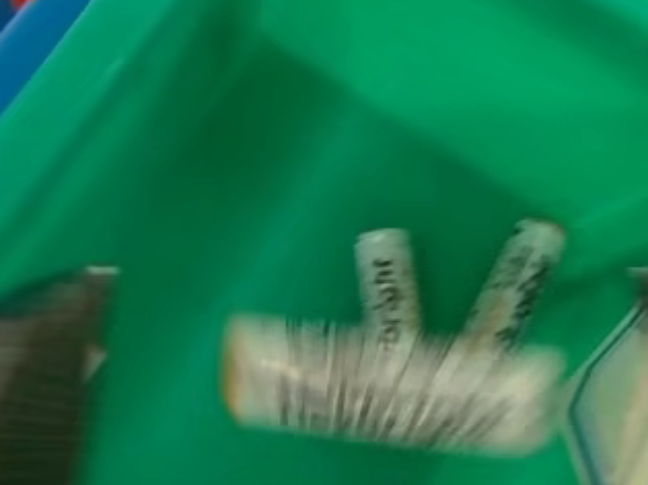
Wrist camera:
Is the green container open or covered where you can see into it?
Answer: It is open, with its inside in plain view.
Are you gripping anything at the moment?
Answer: No, nothing appears to be held, as the space between the gripper's jaws looks open above the objects.
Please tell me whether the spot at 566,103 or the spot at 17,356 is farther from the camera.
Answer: The spot at 566,103 is the farther one.
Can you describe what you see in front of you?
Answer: I'm looking down into a green plastic container with a few whitish, cylindrical objects that look like batteries, two thin ones and one thicker one. The picture is blurry, and parts of what seem to be my gripper show at the left and right edges. A bit of blue is visible in the top left corner.
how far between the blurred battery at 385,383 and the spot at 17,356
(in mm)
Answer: About 117 millimeters.
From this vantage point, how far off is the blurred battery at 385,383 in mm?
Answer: The blurred battery at 385,383 sits about 176 millimeters away.
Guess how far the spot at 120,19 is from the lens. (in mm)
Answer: 130 millimeters or so.
